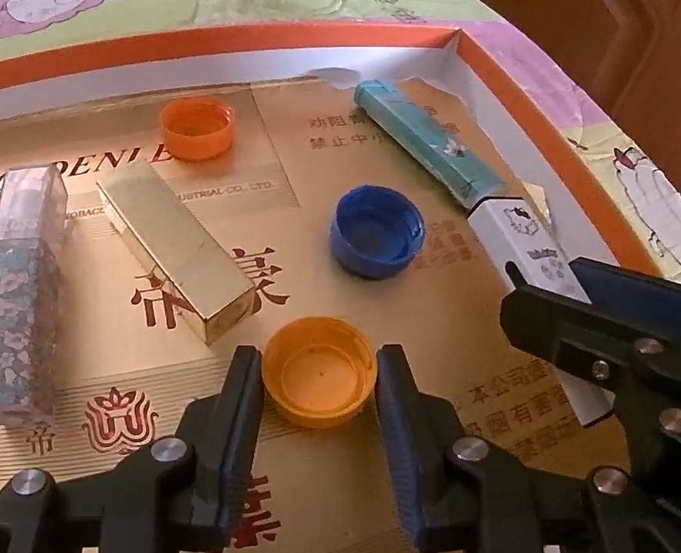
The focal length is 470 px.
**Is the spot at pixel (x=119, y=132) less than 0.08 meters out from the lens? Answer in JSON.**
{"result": false}

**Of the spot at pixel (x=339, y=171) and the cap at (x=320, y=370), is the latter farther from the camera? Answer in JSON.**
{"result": false}

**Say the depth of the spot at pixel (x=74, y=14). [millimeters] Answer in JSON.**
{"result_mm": 237}

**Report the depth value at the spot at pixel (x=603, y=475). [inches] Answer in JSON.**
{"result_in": 2.7}

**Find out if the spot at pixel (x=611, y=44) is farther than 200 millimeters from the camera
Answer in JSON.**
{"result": true}

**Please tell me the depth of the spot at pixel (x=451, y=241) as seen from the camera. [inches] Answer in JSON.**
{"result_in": 6.7}

